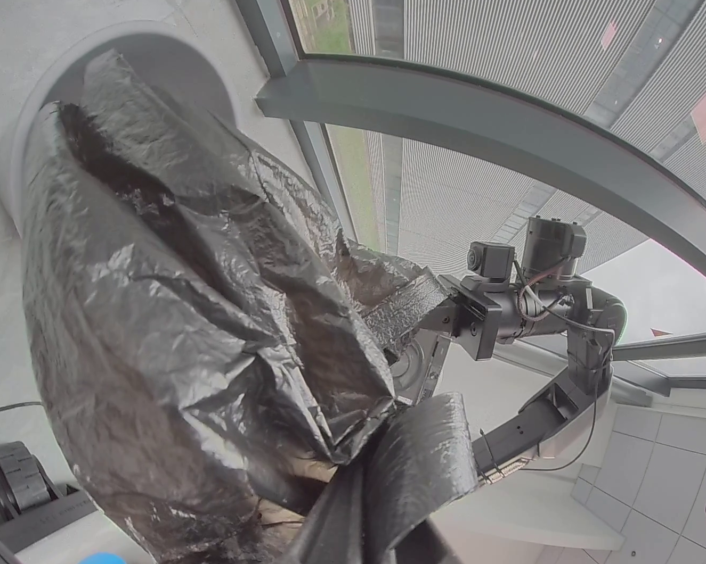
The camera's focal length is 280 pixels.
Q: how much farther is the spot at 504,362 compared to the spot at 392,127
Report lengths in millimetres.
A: roughly 1511mm
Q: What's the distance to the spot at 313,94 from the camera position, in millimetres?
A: roughly 532mm
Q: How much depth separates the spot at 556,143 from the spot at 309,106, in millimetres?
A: roughly 108mm
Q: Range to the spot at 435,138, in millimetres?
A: roughly 504mm
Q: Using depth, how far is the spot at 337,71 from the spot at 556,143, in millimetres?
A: roughly 482mm
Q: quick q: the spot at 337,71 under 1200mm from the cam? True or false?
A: true
